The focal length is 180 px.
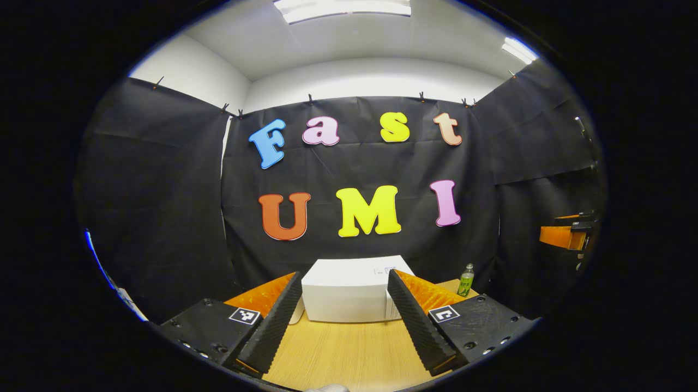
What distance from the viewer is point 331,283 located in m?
0.516

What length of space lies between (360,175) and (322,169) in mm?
221

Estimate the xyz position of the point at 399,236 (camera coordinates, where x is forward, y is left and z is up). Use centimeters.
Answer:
(92.5, -29.8, -23.5)

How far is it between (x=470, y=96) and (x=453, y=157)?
903 mm

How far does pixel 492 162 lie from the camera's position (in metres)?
0.871

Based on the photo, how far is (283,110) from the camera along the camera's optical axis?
40.69 inches

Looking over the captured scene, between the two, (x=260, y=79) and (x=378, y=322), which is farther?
(x=260, y=79)

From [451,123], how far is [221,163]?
162.3 centimetres

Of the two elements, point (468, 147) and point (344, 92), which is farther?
point (344, 92)

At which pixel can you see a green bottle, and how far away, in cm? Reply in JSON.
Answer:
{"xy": [465, 281], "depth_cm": 53.8}

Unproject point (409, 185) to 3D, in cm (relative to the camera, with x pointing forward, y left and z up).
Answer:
(95.6, -36.3, 8.7)

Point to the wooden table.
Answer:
[349, 351]

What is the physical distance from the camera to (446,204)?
0.911 m

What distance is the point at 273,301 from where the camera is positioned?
9.2 centimetres

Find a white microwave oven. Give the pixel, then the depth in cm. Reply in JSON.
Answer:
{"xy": [349, 288], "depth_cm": 50.4}

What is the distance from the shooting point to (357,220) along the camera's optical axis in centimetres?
94.3

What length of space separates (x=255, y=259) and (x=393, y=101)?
59.19 inches

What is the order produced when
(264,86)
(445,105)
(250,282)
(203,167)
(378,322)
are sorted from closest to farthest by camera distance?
(378,322)
(203,167)
(250,282)
(445,105)
(264,86)

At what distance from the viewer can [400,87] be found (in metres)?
1.050

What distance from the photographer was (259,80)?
3.812 ft
